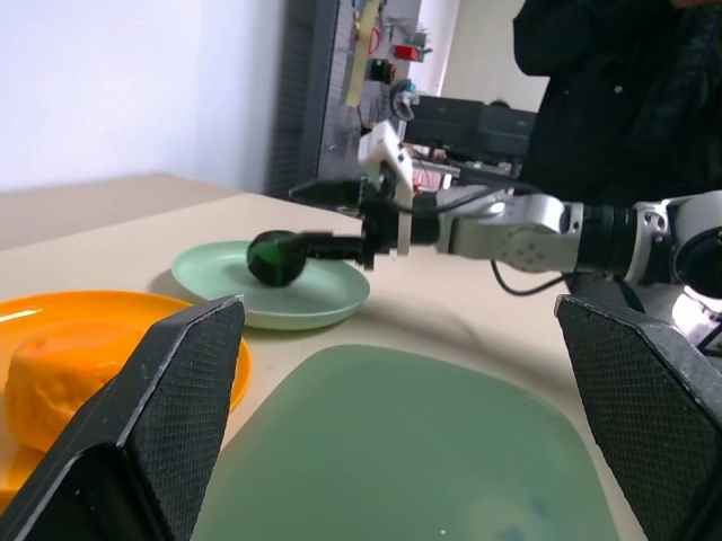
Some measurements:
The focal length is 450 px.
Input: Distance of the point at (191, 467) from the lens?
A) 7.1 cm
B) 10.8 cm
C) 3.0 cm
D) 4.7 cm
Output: A)
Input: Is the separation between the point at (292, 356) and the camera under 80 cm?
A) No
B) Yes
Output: B)
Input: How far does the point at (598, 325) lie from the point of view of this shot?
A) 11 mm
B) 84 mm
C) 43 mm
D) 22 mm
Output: B)
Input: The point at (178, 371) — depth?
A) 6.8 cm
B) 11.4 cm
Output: A)
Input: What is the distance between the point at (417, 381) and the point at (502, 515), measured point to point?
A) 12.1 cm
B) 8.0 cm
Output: A)
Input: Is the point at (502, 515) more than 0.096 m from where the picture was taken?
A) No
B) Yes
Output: B)
